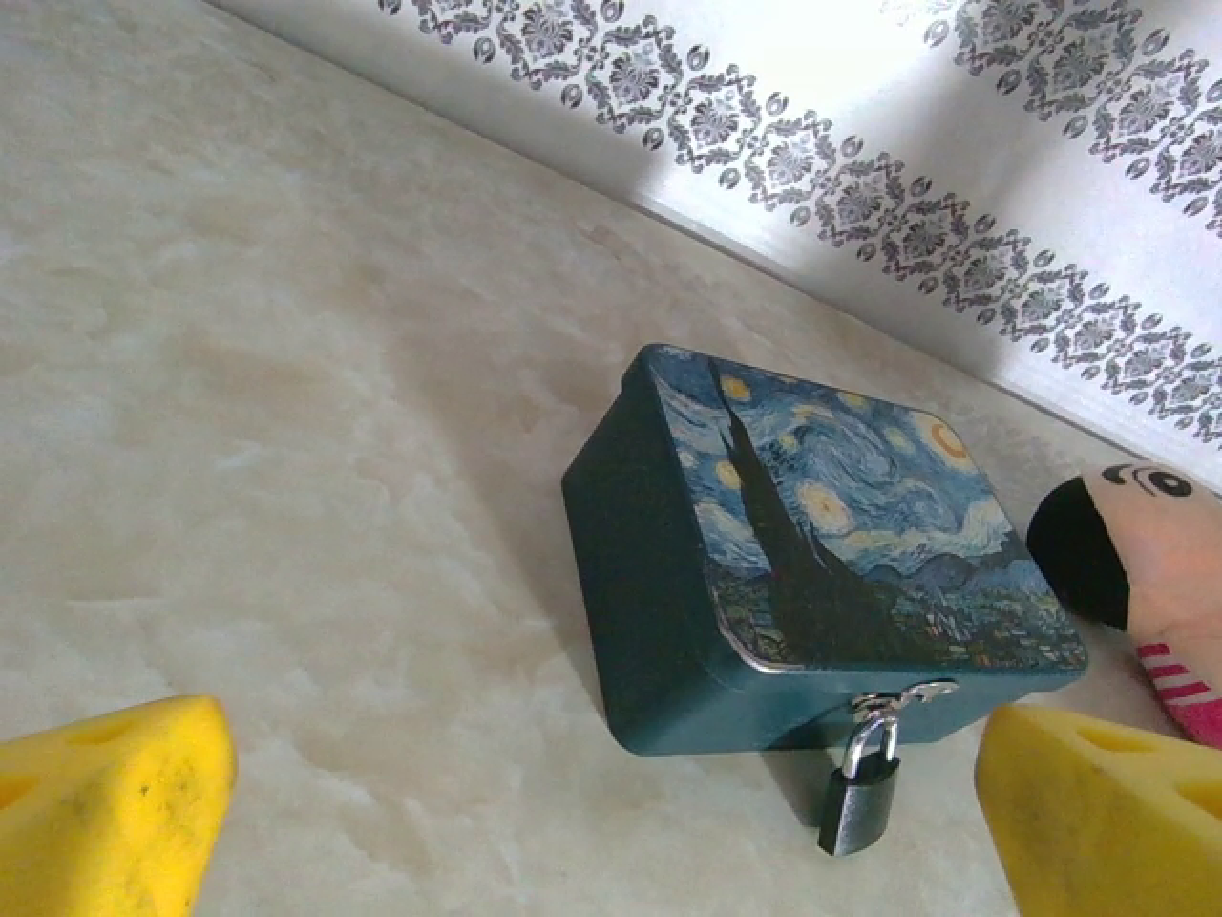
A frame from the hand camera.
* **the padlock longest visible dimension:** 5.3 cm
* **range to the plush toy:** 38.7 cm
